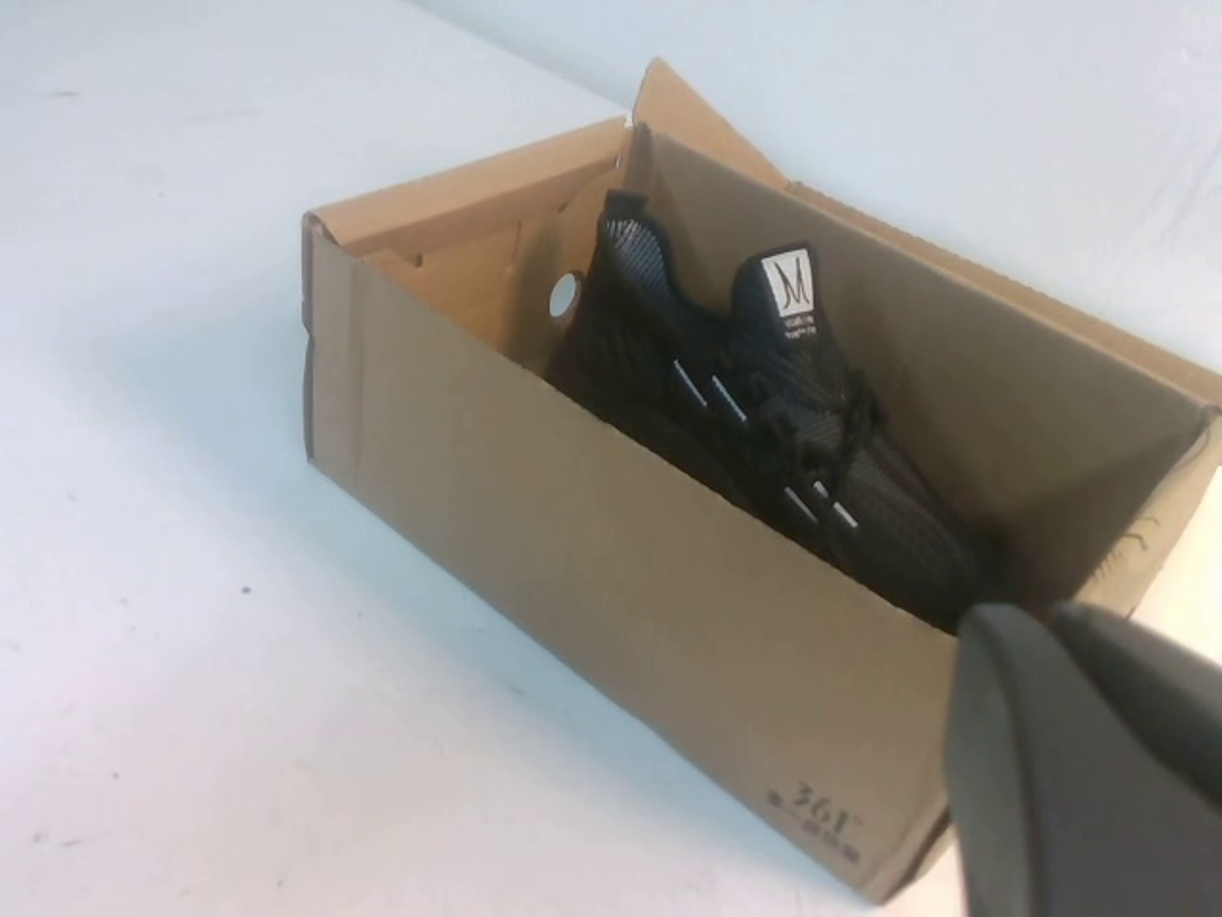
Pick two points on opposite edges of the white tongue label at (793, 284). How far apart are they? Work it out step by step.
Real size ~ 2.9 cm
Opposite edges: (783, 252), (803, 314)
Apparent size = sqrt((803 - 783)**2 + (314 - 252)**2) = 65 px
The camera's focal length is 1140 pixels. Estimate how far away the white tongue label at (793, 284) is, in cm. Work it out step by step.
Depth = focal length * real size / apparent size = 1140 * 2.9 / 65 = 50.9 cm
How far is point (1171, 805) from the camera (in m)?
0.078
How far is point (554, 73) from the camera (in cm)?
100.6
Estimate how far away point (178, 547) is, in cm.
48.2
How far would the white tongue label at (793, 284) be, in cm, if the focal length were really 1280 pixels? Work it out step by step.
Depth = focal length * real size / apparent size = 1280 * 2.9 / 65 = 57.1 cm
